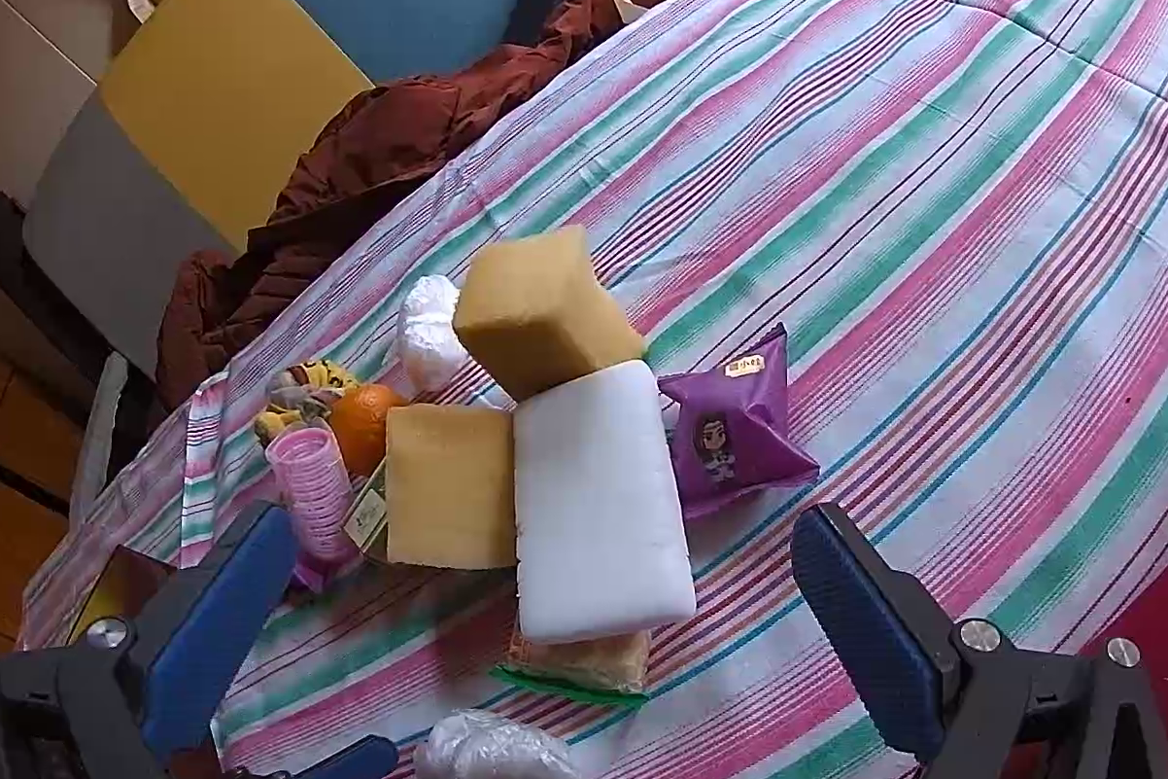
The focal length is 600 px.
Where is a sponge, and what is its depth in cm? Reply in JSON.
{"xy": [535, 318], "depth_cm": 21.1}
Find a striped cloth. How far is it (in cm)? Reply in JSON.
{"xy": [989, 138], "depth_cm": 21.2}
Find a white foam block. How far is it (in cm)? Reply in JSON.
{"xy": [601, 529], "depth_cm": 18.6}
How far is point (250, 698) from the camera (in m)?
0.270
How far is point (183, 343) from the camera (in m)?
0.630
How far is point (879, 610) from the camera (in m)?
0.073
